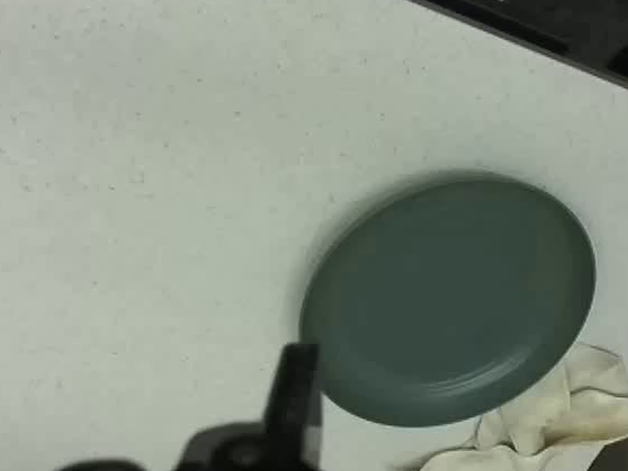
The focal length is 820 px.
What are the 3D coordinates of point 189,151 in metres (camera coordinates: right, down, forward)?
(-0.087, -0.059, 0.587)

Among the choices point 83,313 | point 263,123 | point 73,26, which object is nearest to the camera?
point 73,26

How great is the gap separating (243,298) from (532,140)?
260 mm

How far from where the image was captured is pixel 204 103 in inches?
22.49

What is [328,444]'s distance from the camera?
0.762 metres

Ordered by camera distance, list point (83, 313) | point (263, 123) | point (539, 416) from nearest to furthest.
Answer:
1. point (263, 123)
2. point (83, 313)
3. point (539, 416)

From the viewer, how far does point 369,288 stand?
0.669m

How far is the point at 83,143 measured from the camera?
572 millimetres

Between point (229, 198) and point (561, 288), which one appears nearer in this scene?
point (229, 198)

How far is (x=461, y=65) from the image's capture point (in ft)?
1.923

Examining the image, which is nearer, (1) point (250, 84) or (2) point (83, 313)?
(1) point (250, 84)

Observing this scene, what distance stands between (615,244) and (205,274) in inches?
13.79

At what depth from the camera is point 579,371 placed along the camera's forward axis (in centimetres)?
75.9

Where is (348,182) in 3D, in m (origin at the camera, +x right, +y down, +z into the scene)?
(0.027, -0.040, 0.622)

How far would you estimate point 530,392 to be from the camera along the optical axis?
735 millimetres

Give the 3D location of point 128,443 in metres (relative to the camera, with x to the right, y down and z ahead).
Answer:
(-0.161, 0.182, 0.724)

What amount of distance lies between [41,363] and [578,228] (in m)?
0.444

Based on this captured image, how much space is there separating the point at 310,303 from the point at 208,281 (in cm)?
8.2

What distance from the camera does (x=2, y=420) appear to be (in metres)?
0.687

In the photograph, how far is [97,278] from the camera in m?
0.631

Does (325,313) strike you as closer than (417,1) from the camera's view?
No

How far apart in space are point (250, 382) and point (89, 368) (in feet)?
0.433

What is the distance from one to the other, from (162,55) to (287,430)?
0.458m
